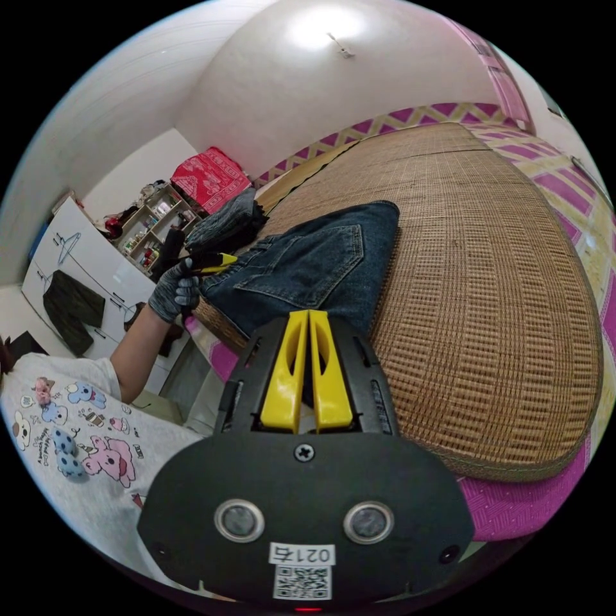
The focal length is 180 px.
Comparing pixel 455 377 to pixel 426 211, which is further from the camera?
pixel 426 211

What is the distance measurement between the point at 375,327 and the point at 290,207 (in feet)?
2.263

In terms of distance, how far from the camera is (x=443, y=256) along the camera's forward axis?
213mm

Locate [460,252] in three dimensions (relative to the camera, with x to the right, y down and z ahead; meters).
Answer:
(0.217, -0.085, 0.198)

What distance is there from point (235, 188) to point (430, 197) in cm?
335.5

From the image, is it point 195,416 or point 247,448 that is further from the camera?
point 195,416

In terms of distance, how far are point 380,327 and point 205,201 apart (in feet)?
10.993

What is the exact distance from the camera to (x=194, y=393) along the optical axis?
1.862m

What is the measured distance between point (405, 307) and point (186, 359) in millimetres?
3163

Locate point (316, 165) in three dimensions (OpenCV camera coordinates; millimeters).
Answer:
(48, -1221, 1226)

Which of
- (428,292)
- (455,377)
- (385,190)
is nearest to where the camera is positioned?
(455,377)

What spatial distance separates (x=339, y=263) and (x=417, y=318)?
0.125 metres

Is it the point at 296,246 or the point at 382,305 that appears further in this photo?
the point at 296,246

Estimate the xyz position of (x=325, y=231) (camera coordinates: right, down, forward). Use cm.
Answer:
(2.8, -14.5, 30.7)

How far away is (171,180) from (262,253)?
3.390 m

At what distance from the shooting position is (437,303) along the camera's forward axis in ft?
0.615

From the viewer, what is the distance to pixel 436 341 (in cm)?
16.8

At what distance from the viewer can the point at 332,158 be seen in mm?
1122

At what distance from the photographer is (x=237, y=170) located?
2.487 meters

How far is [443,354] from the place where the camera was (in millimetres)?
157

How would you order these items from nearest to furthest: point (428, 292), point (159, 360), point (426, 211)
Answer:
point (428, 292) → point (426, 211) → point (159, 360)

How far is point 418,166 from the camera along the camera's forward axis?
39.2 centimetres

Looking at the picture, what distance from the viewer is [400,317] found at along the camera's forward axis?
0.207 m
